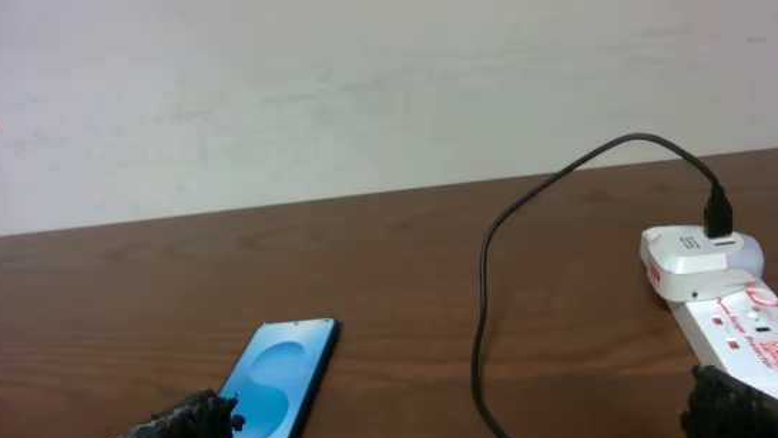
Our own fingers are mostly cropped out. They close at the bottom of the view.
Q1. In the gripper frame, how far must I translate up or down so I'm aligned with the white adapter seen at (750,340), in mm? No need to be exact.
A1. down: 93mm

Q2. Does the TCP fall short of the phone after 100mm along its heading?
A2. yes

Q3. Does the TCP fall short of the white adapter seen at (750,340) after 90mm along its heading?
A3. yes

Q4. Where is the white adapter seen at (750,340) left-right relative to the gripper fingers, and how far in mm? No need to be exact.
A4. right: 187mm

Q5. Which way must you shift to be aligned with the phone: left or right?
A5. left

